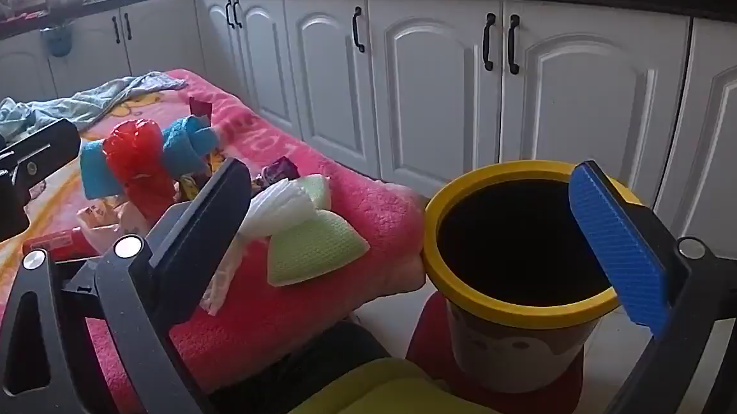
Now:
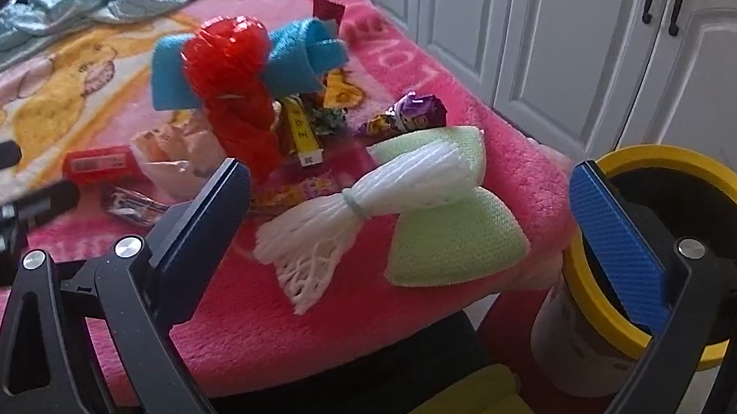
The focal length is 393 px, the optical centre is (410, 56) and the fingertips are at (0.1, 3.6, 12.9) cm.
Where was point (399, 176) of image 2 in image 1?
[258, 205]
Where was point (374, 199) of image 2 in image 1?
[248, 226]
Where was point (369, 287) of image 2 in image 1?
[260, 293]
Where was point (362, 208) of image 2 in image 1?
[242, 235]
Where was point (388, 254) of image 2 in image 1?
[267, 265]
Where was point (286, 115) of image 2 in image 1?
[183, 190]
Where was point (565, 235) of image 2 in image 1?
[414, 241]
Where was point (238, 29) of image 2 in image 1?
[139, 126]
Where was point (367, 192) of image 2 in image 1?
[243, 223]
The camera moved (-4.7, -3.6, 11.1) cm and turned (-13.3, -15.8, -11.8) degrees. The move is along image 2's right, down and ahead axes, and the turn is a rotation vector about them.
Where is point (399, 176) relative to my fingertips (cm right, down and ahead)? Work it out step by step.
Same point in image 1: (258, 205)
Lens distortion: too large to triangulate
Depth by eye ≈ 21.3 cm
Right of the camera ≈ -0.6 cm
Down from the camera ≈ 6.7 cm
From the fingertips = (right, down, depth) - fingertips = (-0.6, 6.7, 21.3) - (0.1, 3.6, 12.9) = (-0.7, 3.1, 8.4) cm
Between the fingers? no
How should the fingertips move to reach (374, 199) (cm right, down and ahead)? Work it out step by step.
Same point in image 1: (248, 226)
Lens distortion: too large to triangulate
Depth by eye ≈ 20.9 cm
Right of the camera ≈ -2.0 cm
Down from the camera ≈ 8.0 cm
From the fingertips = (right, down, depth) - fingertips = (-2.0, 8.0, 20.9) - (0.1, 3.6, 12.9) = (-2.1, 4.4, 8.0) cm
Between the fingers? no
